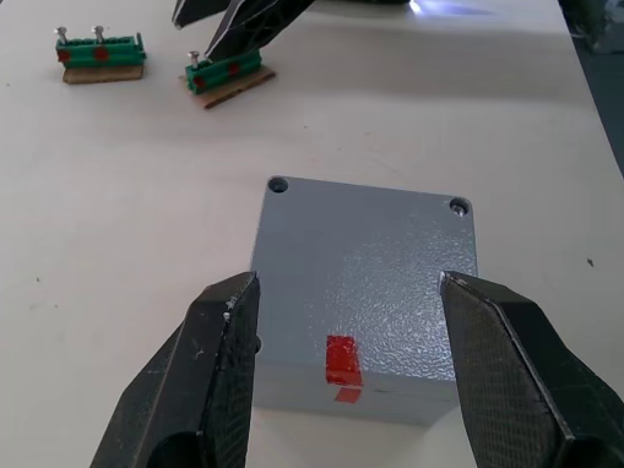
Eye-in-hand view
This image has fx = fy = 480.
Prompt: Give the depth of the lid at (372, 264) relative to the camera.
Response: 160 mm.

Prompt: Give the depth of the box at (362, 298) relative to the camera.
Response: 153 mm.

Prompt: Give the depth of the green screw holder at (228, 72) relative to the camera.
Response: 276 mm.

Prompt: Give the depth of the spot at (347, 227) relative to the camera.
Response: 168 mm.

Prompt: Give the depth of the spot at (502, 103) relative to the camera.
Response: 295 mm.

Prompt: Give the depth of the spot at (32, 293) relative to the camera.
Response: 206 mm.

